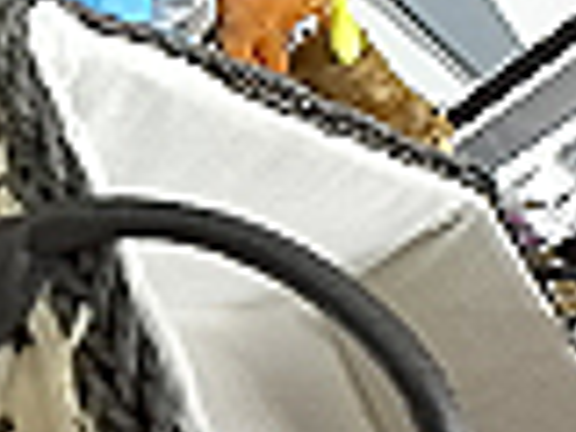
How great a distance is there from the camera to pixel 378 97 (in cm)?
59.8

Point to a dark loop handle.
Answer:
(270, 248)

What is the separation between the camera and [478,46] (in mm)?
1314

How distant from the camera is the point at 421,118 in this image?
59.9cm

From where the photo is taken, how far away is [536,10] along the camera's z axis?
128.6cm

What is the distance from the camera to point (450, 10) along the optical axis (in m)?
1.185
